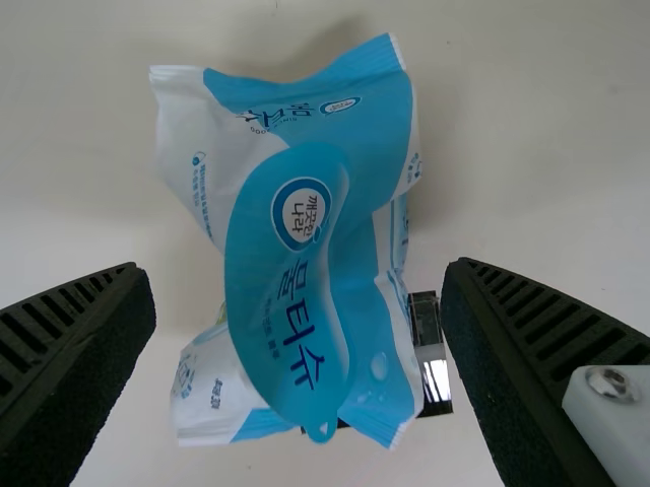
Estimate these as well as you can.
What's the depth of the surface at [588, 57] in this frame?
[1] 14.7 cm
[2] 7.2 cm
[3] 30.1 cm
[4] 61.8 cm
1
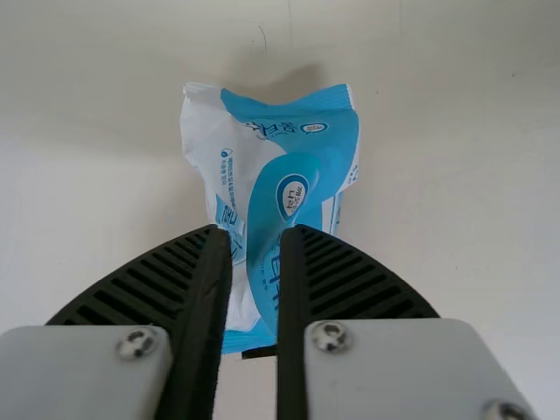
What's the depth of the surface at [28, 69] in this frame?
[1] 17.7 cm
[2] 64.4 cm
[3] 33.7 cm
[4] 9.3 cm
1
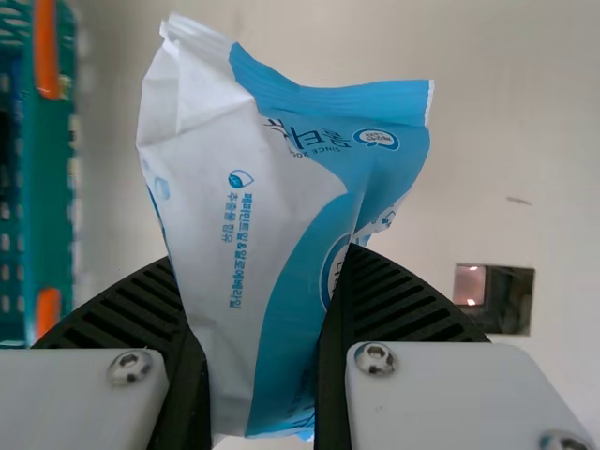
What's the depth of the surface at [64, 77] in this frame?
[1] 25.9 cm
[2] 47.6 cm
1
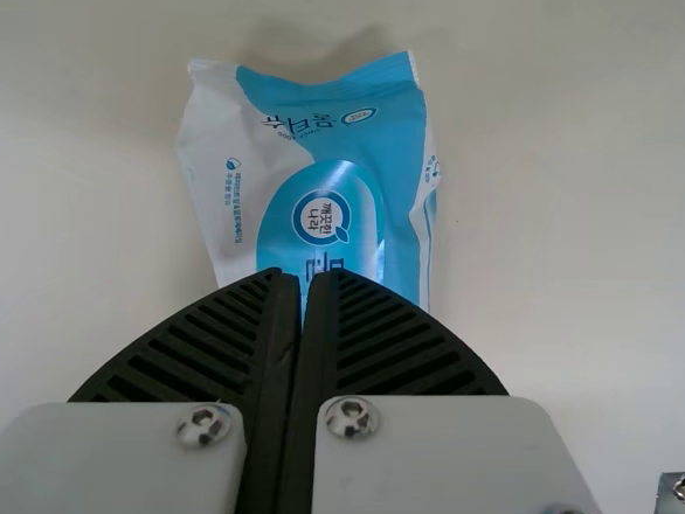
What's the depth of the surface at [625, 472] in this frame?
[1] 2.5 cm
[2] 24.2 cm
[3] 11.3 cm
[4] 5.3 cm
2
